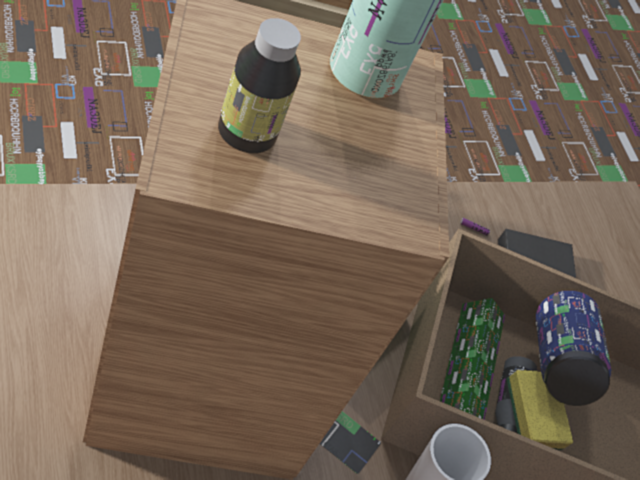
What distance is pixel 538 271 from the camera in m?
1.24

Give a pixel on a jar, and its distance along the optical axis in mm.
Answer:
(573, 348), 1124 mm

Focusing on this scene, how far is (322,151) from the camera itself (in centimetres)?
76.6

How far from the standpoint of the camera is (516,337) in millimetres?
1303

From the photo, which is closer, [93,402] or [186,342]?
[186,342]

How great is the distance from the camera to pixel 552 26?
3.06 m

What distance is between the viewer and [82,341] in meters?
1.12

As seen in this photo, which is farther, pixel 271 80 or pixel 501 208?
pixel 501 208

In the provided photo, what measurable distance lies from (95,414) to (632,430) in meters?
0.71

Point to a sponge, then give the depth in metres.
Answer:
(538, 411), 1.160 metres

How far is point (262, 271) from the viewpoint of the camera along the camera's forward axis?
0.76m

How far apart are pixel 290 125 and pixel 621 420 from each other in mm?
738

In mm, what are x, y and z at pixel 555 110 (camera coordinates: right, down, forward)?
(699, -385, 2827)

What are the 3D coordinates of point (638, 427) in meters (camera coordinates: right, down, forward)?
(0.426, 0.251, 1.274)

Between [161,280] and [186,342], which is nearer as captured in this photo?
[161,280]

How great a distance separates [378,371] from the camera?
121.3 cm

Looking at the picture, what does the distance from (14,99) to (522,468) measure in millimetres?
1633

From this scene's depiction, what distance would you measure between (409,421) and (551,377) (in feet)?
0.58

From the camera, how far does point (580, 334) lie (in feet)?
3.75
